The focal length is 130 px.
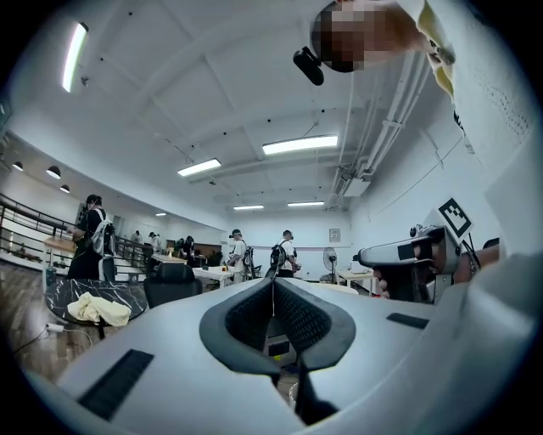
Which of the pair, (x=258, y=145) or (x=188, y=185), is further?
(x=188, y=185)

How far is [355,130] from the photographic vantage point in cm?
244.7

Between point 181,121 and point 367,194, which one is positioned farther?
point 367,194

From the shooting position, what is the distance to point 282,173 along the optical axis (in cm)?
427.5

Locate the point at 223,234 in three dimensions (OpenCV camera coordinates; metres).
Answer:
(-2.765, 1.196, 7.159)

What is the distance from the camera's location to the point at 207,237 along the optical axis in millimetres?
6556

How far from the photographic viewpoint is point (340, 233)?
18.760 ft

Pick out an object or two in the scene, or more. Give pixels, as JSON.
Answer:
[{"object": "cloth", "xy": [98, 308]}]

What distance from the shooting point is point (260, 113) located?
2421 millimetres

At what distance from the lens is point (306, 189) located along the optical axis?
16.534 ft

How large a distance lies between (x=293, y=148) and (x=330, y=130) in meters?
1.374

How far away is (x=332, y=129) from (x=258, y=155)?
2.159 metres

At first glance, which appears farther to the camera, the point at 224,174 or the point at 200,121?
the point at 224,174

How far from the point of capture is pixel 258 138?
120.67 inches

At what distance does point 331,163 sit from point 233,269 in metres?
3.787

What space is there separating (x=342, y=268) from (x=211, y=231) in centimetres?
694.8

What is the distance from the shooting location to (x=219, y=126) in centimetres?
269.4

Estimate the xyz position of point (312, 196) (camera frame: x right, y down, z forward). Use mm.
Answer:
(1848, -752, 5494)
